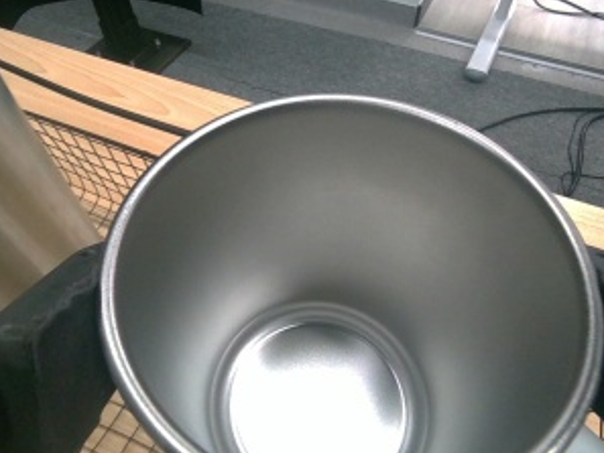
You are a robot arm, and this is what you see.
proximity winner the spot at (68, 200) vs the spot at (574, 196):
the spot at (68, 200)
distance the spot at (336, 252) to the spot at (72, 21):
1.896 metres
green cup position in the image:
not in view
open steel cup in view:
true
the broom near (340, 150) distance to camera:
no broom visible
